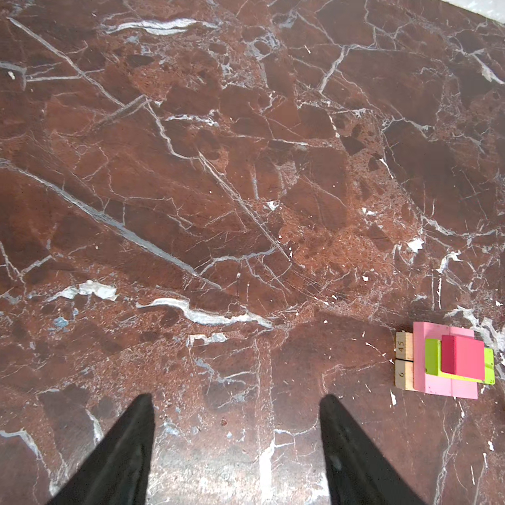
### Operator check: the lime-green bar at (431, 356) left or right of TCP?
right

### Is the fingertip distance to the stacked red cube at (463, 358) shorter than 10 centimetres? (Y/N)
N

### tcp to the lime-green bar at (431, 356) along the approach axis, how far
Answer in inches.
~5.0 inches

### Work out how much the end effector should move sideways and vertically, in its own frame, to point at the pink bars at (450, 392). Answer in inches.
7.8 inches right, then 5.5 inches down

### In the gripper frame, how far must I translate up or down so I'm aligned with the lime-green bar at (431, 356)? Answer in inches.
4.2 inches down

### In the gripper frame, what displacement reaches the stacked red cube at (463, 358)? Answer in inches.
7.5 inches right, then 3.7 inches down, then 4.4 inches forward

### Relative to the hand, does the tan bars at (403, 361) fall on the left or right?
right

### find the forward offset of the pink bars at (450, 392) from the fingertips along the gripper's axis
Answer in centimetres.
~11.8 centimetres

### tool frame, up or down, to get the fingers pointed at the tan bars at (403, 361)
down

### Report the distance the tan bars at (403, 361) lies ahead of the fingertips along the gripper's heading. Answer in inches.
~5.6 inches

